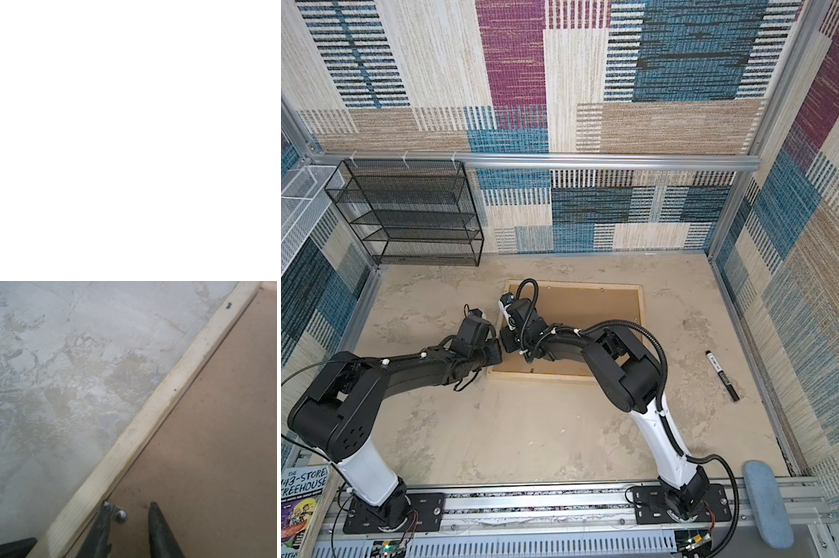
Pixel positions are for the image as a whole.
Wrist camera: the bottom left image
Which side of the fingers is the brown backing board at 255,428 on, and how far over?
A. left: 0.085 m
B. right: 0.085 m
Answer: B.
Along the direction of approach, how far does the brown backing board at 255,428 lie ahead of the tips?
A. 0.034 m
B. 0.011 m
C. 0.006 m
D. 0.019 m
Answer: A.
